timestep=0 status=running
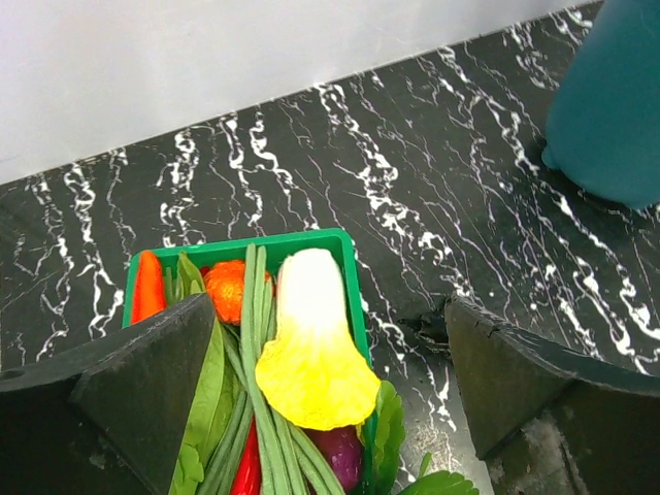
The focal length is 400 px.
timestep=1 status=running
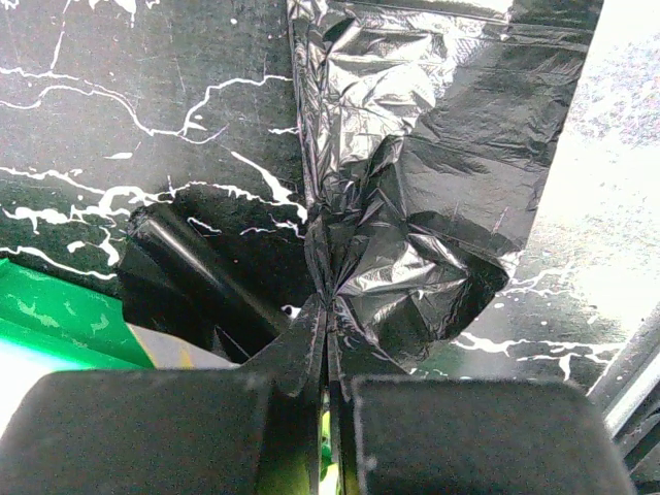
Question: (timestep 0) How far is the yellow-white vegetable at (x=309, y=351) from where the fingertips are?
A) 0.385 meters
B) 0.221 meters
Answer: B) 0.221 meters

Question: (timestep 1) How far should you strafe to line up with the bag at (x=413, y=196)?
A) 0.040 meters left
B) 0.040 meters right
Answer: B) 0.040 meters right

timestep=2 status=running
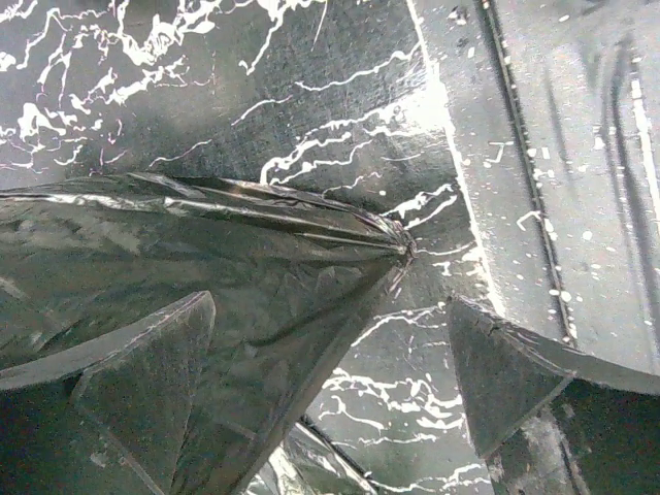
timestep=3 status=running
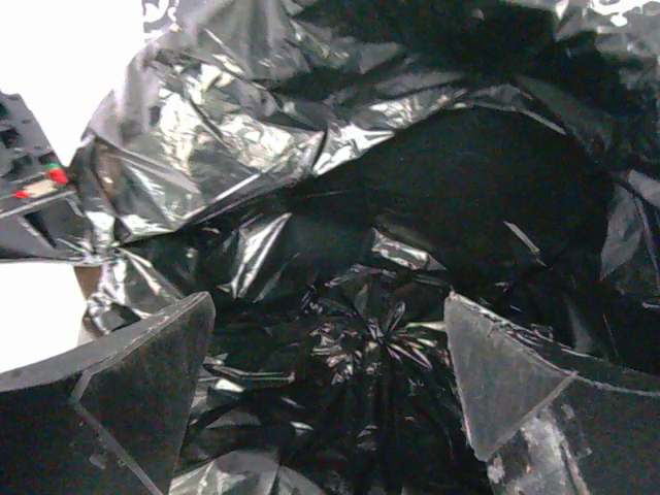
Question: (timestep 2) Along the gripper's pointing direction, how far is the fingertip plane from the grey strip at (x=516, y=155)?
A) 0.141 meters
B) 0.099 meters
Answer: A) 0.141 meters

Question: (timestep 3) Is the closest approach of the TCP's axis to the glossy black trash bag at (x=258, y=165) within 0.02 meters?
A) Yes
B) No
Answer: B) No

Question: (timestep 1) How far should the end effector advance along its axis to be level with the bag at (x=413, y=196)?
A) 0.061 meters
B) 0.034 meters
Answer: A) 0.061 meters

